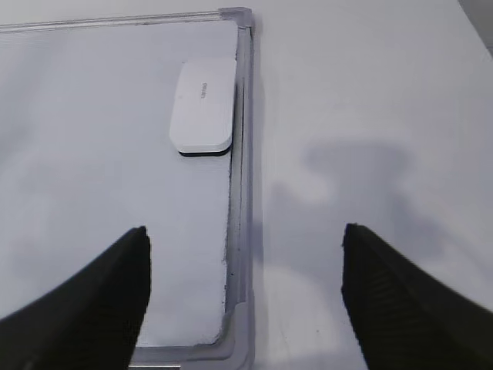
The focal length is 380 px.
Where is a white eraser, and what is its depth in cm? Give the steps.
Position in the image: (201, 129)
Edges: (174, 104), (232, 108)
Span in pixels = √((232 − 174)² + (108 − 104)²) = 58 px
Actual span ≈ 6.2 cm
Depth = focal length × actual span / span in pixels = 380 × 6.2 / 58 = 40.6 cm
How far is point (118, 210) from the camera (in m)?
0.348
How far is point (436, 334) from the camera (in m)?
0.070
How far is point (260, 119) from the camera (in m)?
0.411
